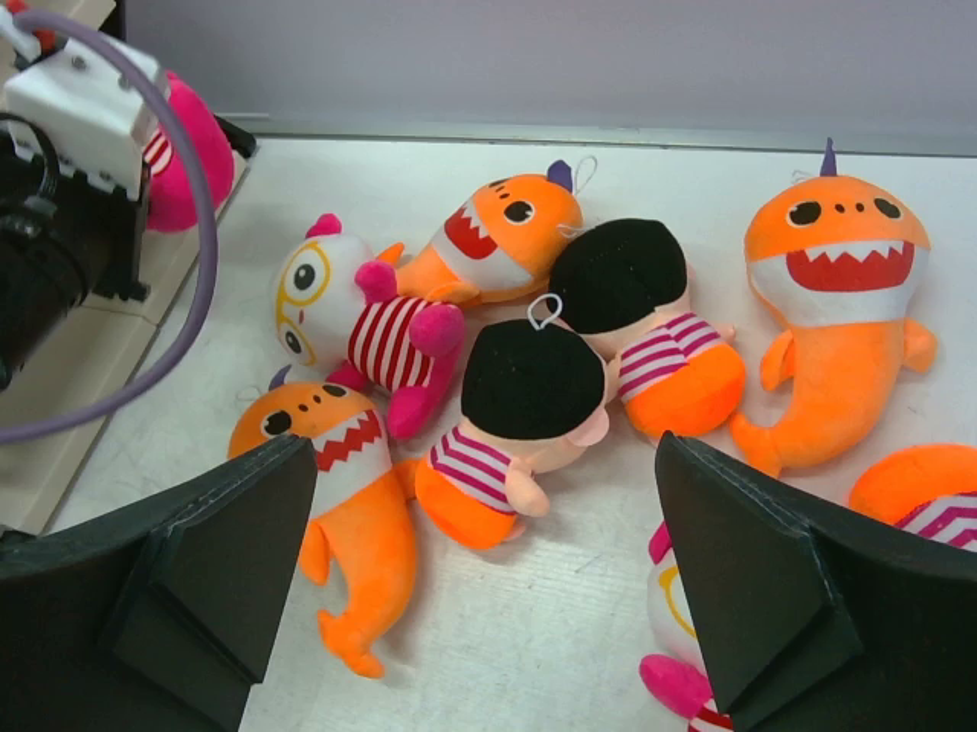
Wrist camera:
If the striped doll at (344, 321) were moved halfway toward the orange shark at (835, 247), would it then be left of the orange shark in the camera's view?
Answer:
Yes
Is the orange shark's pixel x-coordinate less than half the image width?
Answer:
No
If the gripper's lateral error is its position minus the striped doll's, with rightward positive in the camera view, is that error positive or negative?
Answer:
Positive
